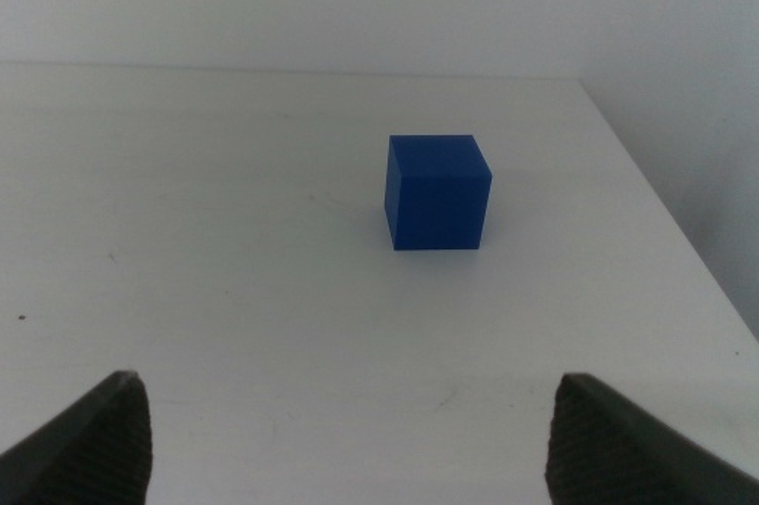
The physical width of the blue cube comes out to 0.062 m.
The distance between the lens and the blue cube is 0.375 m.
